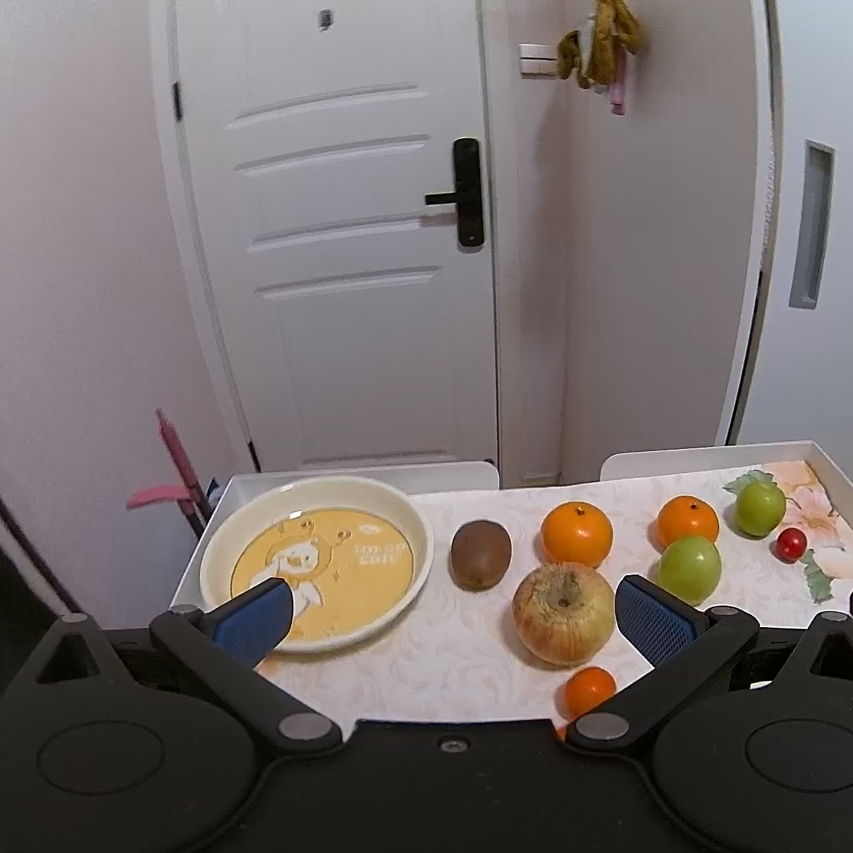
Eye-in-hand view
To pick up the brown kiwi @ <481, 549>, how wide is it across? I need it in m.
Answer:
Looks like 0.051 meters.
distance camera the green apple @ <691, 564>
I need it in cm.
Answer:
That's 35.9 centimeters.
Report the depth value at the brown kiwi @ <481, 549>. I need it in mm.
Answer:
The brown kiwi @ <481, 549> sits about 406 millimeters away.
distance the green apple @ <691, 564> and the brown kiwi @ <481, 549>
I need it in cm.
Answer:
Around 17.0 centimeters, point to point.
